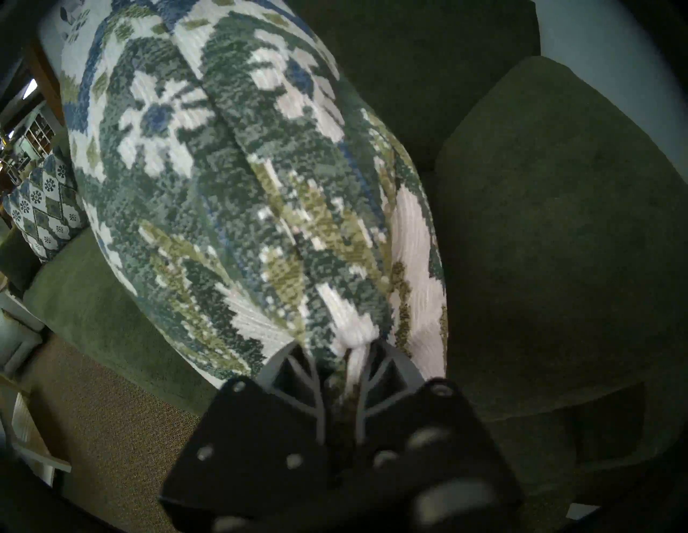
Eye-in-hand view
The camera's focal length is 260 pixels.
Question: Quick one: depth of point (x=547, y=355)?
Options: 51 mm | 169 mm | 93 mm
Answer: 169 mm

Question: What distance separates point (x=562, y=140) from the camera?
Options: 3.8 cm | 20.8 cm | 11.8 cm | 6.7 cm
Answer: 20.8 cm

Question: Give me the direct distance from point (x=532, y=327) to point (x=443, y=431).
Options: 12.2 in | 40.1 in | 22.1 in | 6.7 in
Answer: 6.7 in

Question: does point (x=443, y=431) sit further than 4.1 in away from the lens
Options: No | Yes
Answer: No

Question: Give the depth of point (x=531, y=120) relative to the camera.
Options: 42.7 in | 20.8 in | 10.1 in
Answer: 10.1 in

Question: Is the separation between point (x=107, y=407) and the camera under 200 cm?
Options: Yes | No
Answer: Yes

